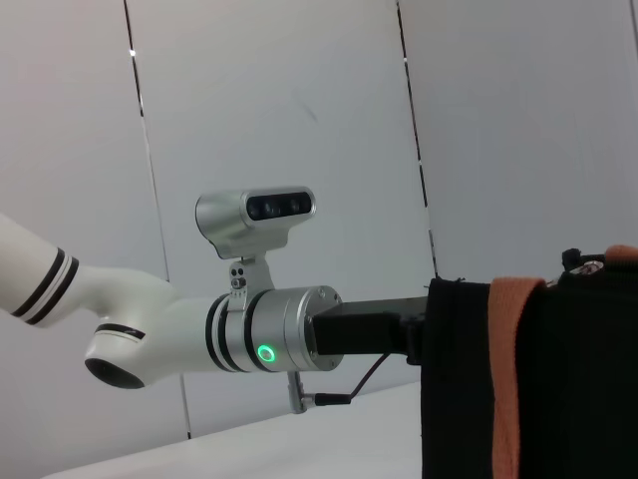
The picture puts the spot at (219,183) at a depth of 849 millimetres.
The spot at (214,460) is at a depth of 696 millimetres.
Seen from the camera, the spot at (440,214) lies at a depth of 914 millimetres.
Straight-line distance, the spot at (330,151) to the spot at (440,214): 191 millimetres.
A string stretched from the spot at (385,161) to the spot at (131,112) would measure 374 millimetres.
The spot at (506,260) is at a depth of 782 millimetres.
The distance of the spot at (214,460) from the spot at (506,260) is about 434 millimetres.
